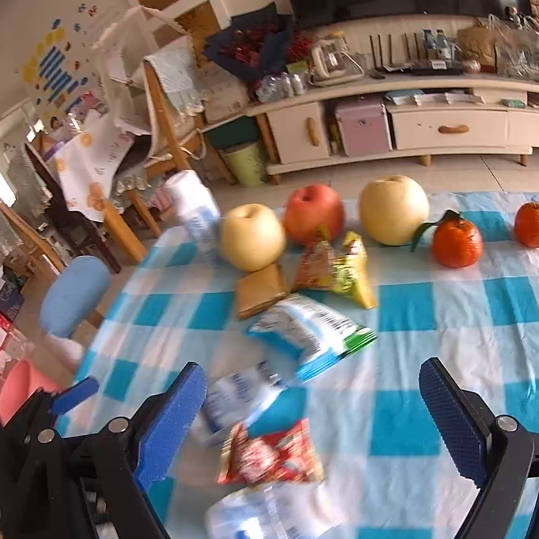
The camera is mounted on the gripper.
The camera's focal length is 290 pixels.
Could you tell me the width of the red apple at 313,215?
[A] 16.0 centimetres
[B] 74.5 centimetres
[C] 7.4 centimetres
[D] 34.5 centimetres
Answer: [C] 7.4 centimetres
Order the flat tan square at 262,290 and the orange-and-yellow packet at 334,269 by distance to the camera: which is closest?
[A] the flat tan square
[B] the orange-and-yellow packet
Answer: [B] the orange-and-yellow packet
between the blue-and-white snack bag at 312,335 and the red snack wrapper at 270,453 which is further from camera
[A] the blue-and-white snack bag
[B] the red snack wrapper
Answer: [A] the blue-and-white snack bag
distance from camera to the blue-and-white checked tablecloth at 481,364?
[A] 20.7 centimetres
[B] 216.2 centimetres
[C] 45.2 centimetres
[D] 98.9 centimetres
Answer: [A] 20.7 centimetres
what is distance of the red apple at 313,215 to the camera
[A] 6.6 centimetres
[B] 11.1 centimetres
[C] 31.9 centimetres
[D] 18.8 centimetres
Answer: [C] 31.9 centimetres
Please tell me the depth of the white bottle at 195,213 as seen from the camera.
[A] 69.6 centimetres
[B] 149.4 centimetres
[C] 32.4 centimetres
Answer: [C] 32.4 centimetres
